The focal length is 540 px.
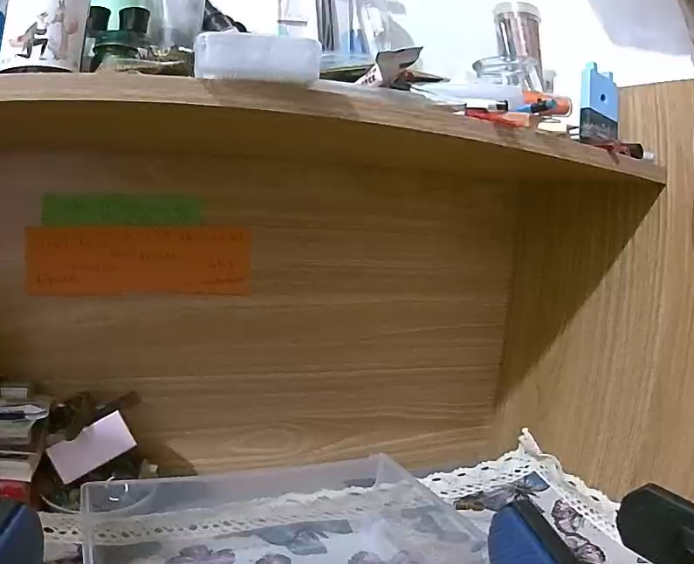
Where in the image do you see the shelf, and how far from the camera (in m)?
[179, 98], 0.252 m

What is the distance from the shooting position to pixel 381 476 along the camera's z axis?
1.465ft

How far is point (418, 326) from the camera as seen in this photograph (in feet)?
1.929

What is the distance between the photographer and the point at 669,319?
422 mm

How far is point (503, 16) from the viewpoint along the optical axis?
0.530m

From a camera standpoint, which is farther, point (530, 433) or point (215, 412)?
point (530, 433)

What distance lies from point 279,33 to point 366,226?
0.210 meters

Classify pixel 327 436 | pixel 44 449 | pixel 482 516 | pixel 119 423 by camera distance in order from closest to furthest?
pixel 44 449 → pixel 119 423 → pixel 482 516 → pixel 327 436

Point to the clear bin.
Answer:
(266,557)

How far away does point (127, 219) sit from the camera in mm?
448

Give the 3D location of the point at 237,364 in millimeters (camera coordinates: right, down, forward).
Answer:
(-106, 79, 507)

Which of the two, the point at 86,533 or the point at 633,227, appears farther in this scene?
the point at 633,227

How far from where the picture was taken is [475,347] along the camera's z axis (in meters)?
0.625

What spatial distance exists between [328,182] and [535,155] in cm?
21.9

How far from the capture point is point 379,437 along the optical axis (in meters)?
0.585

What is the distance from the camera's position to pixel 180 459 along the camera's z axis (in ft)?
1.612

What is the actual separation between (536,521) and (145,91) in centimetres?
24.8

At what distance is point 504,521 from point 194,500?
0.354 meters

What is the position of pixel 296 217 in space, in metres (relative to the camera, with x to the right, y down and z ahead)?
(-0.048, -0.062, 0.515)
